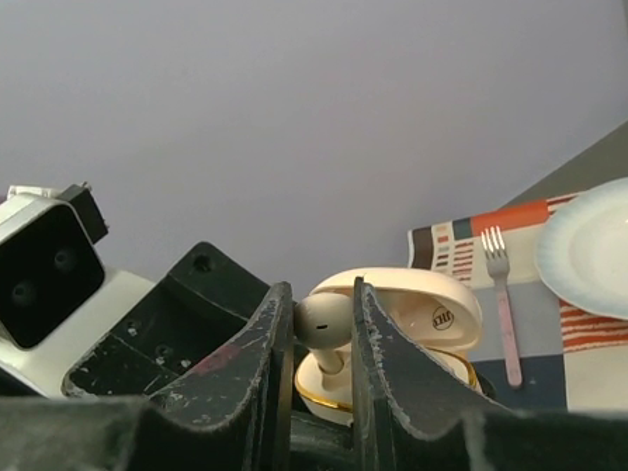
closer one? the point at x=506, y=384 / the point at x=10, y=367
the point at x=10, y=367
Measure the point at x=375, y=345 to the point at x=33, y=85, straight line.
0.533 m
Compute the depth of the point at x=7, y=187 in camera coordinates.
0.550 m
